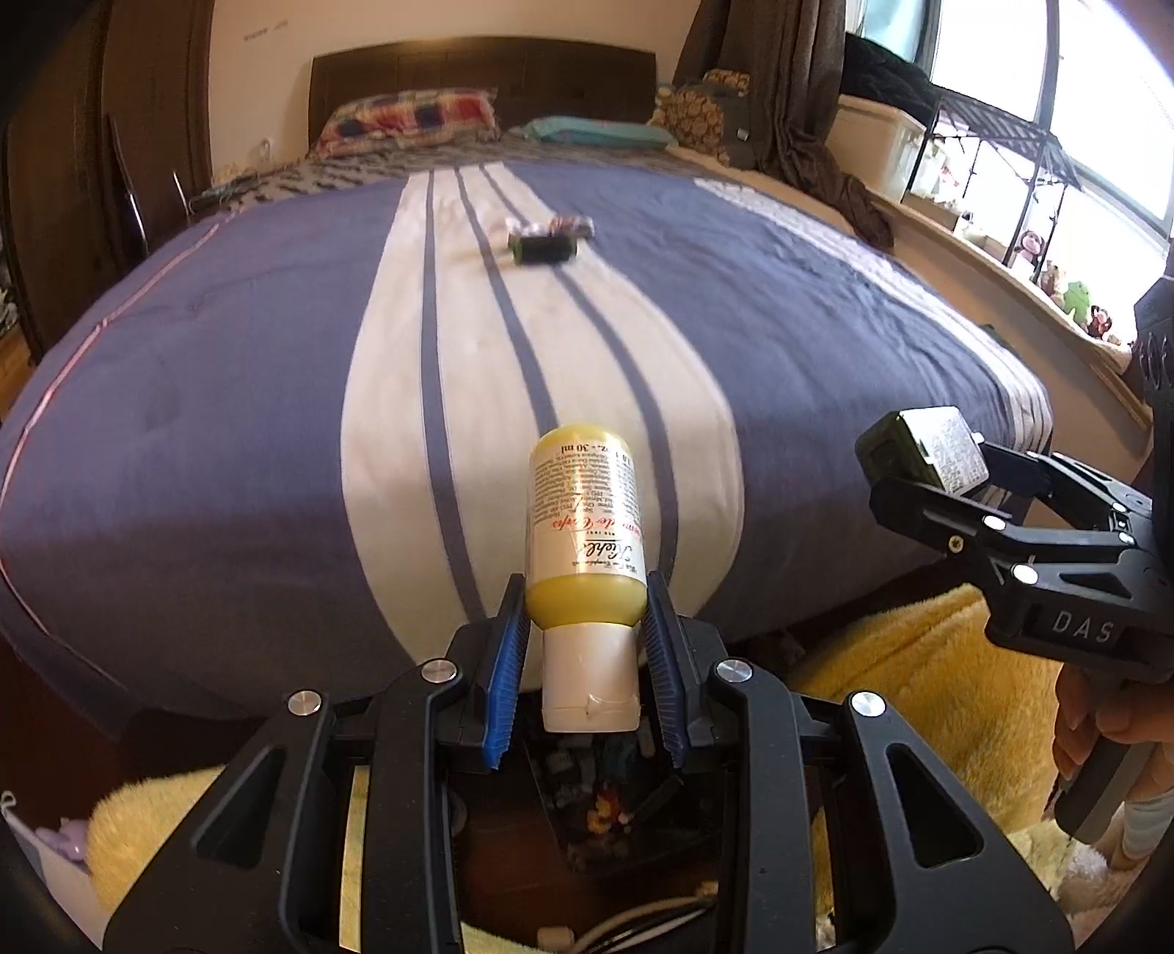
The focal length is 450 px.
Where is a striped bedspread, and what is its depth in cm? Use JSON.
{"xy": [266, 465], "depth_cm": 18.1}
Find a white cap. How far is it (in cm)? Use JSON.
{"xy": [588, 660], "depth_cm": 9.4}
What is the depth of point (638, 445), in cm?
22.0
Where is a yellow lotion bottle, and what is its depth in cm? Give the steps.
Location: (585, 544)
Endpoints: (527, 578), (645, 578)
Size in the image = 645 - 527 = 118 px
Actual size ≈ 2.8 cm
Distance = focal length × actual size / size in the image = 450 × 2.8 / 118 = 10.7 cm
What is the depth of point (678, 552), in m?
0.237
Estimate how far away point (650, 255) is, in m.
0.393
